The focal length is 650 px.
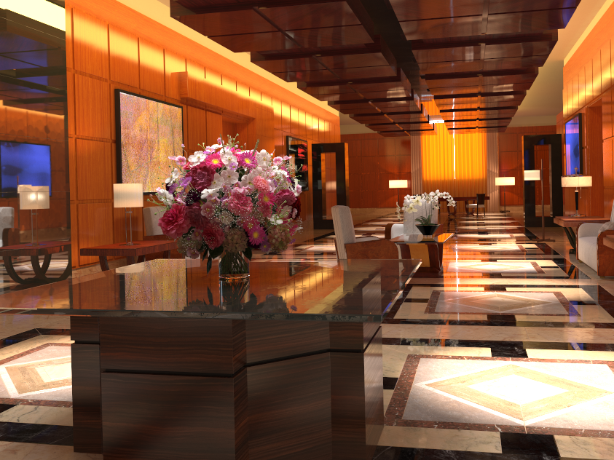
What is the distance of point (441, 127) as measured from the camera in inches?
1137

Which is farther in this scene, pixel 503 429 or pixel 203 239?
pixel 503 429

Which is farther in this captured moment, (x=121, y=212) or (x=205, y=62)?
(x=205, y=62)

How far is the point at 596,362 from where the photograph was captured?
4088 mm

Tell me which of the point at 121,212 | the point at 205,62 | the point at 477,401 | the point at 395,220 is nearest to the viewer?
the point at 477,401

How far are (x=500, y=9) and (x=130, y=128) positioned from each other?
17.0ft

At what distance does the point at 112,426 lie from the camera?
8.03ft

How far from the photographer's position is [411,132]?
24.4 m

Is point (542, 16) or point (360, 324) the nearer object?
point (360, 324)

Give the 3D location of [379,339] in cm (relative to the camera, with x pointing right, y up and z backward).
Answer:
(33, -51, -301)

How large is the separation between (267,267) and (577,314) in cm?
347

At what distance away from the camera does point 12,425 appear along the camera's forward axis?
3.33m

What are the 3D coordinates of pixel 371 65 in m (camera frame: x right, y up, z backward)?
(1.13, 2.85, -11.05)

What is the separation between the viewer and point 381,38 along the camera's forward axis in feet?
32.9

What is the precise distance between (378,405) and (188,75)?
8.73 meters

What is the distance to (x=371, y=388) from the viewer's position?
2.79 metres

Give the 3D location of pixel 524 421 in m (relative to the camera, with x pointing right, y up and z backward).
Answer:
(1.05, -0.92, -3.14)

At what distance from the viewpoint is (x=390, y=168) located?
29663 mm

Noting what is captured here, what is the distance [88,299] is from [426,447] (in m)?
1.56

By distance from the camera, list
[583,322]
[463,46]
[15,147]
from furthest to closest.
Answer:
[463,46] > [15,147] > [583,322]

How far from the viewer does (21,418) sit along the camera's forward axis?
342 centimetres

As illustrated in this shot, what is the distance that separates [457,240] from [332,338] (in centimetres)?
1144

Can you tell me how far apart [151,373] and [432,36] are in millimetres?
7657
